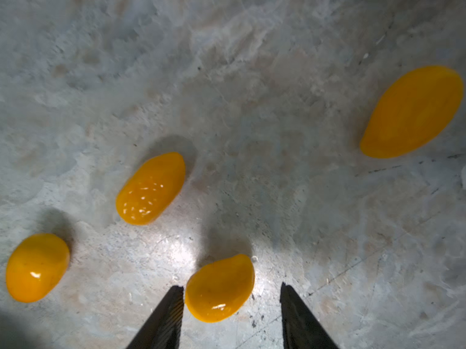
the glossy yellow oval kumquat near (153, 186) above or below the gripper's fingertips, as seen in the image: above
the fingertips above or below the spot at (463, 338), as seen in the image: above
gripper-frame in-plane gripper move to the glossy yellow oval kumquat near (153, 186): left 33 mm / up 45 mm
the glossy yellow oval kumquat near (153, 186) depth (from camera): 91 mm
